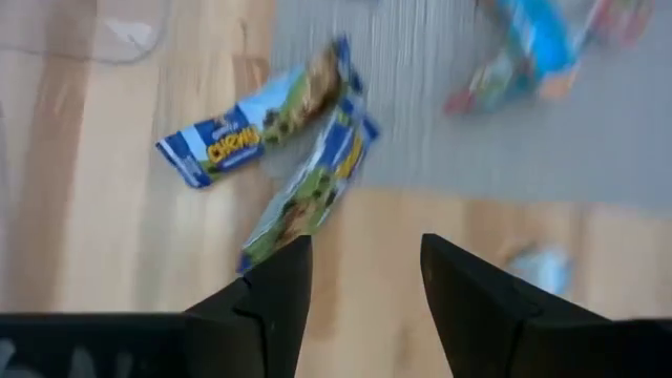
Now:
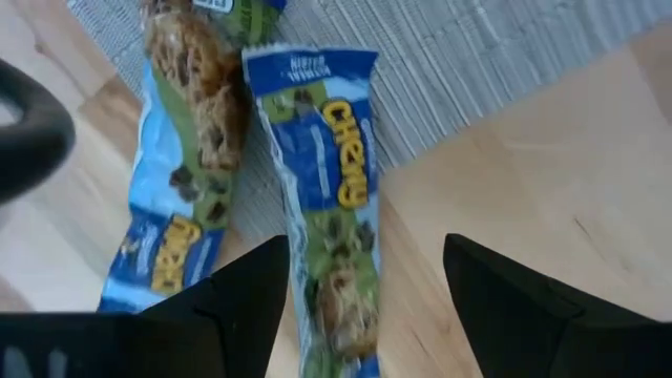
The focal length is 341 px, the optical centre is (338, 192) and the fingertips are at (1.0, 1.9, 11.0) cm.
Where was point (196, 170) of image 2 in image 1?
[282, 116]
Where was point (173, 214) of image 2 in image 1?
[252, 124]
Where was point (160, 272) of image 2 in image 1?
[220, 144]
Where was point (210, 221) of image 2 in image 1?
[266, 140]
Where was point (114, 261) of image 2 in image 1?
[205, 122]
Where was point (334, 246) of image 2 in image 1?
[318, 188]
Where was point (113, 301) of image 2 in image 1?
[184, 139]
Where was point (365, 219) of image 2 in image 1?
[337, 188]
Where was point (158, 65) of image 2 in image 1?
[305, 71]
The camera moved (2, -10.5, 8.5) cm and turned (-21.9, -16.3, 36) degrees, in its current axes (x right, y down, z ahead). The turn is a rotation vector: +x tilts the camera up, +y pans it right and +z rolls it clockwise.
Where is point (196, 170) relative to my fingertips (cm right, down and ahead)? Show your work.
Match in image 1: (282, 116)
Lens distortion: small
Without the rotation = (282, 116) rotated by (21.9, 16.3, -36) degrees = (291, -2)
Parallax in y = -2 − 170 = -172 px
Pixels from centre = -2 − 192 = -194 px
Depth = (focal length × move down − pixels from centre × move ahead) / parallax = (341 × (-10.5) − (-194) × 8.5) / (-172) = (-3580.5 − (-1649)) / (-172) = -1931.5 / (-172) = 11.2 cm
Right of the camera = (x − centre x) × depth / focal length = (196 − 338) × 11.2 / 341 = -4.7 cm
Down from the camera = (y − centre y) × depth / focal length = (170 − 192) × 11.2 / 341 = -0.7 cm
From the fingertips = (right, down, depth) − fingertips = (-4.7, -0.7, 11.2) − (1.0, 1.9, 11.0) = (-5.7, -2.6, 0.2) cm
Between the fingers? no
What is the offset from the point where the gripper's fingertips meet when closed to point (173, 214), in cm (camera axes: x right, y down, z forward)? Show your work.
Match in image 1: (252, 124)
Lens distortion: small
Without the rotation = (252, 124) rotated by (21.9, 16.3, -36) degrees = (274, 29)
Parallax in y = 29 − 214 = -185 px
Pixels from centre = 29 − 192 = -163 px
Depth = (focal length × move down − pixels from centre × move ahead) / parallax = (341 × (-10.5) − (-163) × 8.5) / (-185) = (-3580.5 − (-1385.5)) / (-185) = -2195 / (-185) = 11.9 cm
Right of the camera = (x − centre x) × depth / focal length = (173 − 338) × 11.9 / 341 = -5.8 cm
Down from the camera = (y − centre y) × depth / focal length = (214 − 192) × 11.9 / 341 = 0.8 cm
From the fingertips = (right, down, depth) − fingertips = (-5.8, 0.8, 11.9) − (1.0, 1.9, 11.0) = (-6.8, -1.1, 0.9) cm
Between the fingers? no
